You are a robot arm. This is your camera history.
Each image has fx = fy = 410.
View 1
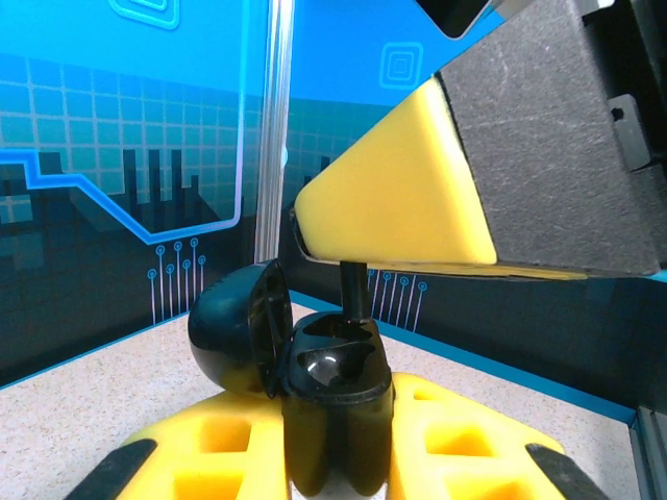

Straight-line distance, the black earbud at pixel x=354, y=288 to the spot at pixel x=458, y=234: 1.2 in.
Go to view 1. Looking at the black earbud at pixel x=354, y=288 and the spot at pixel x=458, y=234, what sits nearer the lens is the spot at pixel x=458, y=234.
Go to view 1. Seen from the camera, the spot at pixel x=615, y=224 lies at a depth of 2.9 in.
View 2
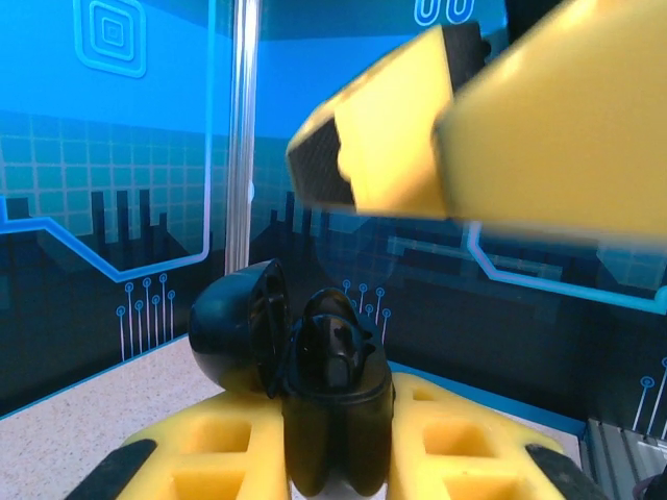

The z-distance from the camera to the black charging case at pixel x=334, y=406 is 2.5 in.
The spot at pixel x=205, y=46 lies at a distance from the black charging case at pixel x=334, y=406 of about 33.2 in.
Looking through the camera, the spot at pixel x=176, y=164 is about 29.7 in away.
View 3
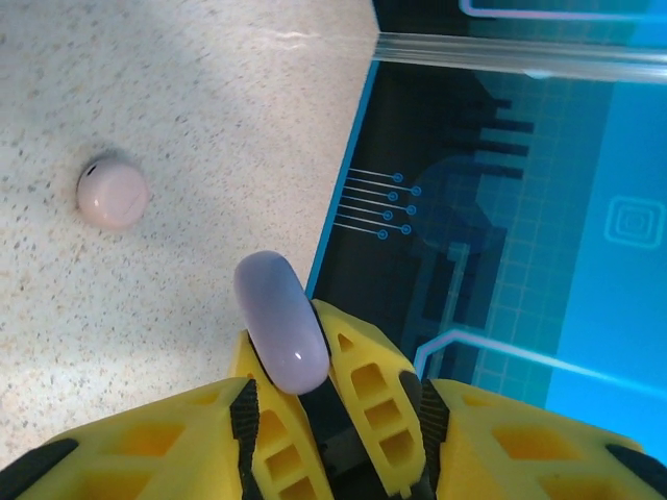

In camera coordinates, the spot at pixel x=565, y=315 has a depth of 24.8 in.
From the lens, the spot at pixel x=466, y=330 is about 26.3 in away.
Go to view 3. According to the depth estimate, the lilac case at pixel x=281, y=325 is 4.6 in from the camera.
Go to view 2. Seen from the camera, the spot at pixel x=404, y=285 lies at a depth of 30.4 in.
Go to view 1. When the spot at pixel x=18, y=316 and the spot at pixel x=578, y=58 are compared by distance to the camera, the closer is the spot at pixel x=578, y=58.
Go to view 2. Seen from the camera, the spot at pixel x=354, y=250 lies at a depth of 31.9 in.
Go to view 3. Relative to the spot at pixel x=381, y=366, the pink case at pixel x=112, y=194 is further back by 5.2 in.
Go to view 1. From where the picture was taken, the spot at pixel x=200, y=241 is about 30.5 in away.
